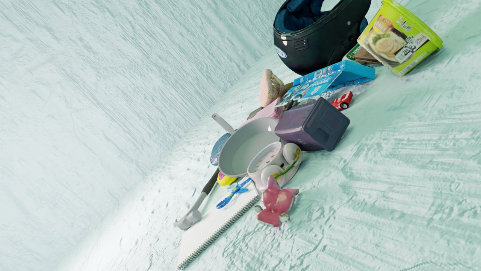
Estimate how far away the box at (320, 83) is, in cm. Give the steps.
Opposite edges: (278, 102), (375, 72)
True size across the line of sight ≈ 25.9 cm
Apparent size = √((375 − 278)² + (102 − 72)²) = 102 px
Focal length ≈ 340 px
Distance = focal length × true size / apparent size = 340 × 25.9 / 102 = 86.3 cm
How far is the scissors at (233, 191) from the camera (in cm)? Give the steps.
Opposite edges: (216, 205), (249, 183)
True size across the line of sight ≈ 9.9 cm
Apparent size = √((249 − 216)² + (205 − 183)²) = 40 px
Distance = focal length × true size / apparent size = 340 × 9.9 / 40 = 84.2 cm
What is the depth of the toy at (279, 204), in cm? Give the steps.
Opposite edges: (276, 179), (257, 219)
True size across the line of sight ≈ 7.9 cm
Apparent size = √((276 − 257)² + (219 − 179)²) = 44 px
Distance = focal length × true size / apparent size = 340 × 7.9 / 44 = 61.0 cm
